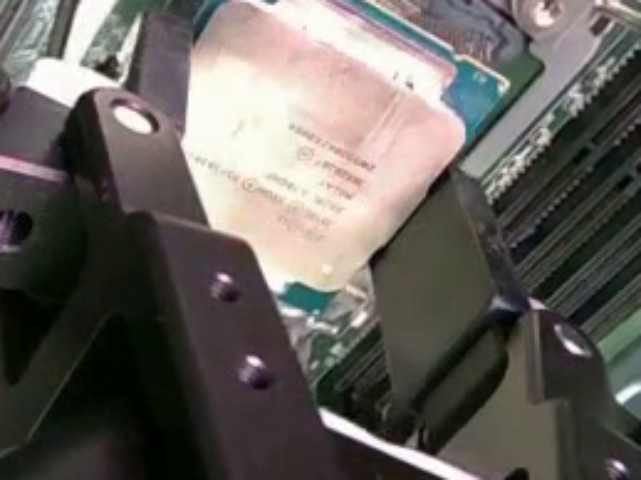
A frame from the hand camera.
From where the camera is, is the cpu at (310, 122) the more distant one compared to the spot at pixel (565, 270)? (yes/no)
No

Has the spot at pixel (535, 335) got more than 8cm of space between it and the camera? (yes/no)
Yes

